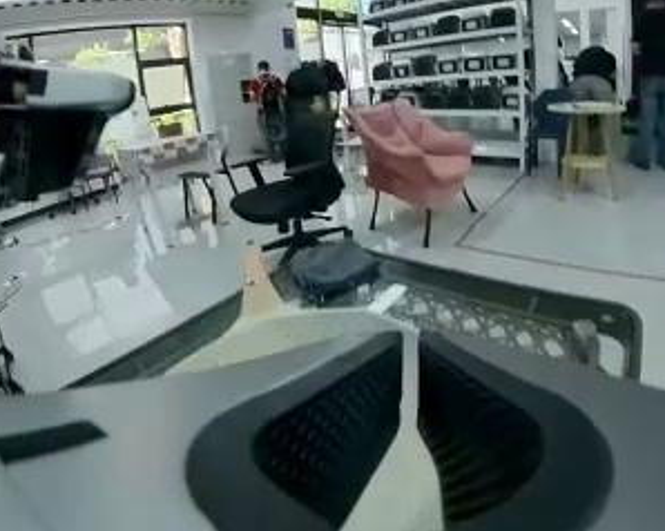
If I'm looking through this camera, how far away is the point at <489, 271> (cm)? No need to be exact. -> Approx. 165 centimeters.
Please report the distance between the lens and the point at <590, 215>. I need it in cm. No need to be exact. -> Approx. 187 centimeters.
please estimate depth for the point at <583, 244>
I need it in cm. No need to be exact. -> Approx. 162 centimeters.
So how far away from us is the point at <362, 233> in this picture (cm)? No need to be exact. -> Approx. 234 centimeters.
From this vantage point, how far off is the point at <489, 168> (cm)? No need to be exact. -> Approx. 314 centimeters.
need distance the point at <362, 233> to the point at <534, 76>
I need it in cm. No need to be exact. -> Approx. 250 centimeters.
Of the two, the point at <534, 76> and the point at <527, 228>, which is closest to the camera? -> The point at <527, 228>.
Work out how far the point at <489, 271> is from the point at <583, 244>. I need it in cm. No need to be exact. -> Approx. 63 centimeters.
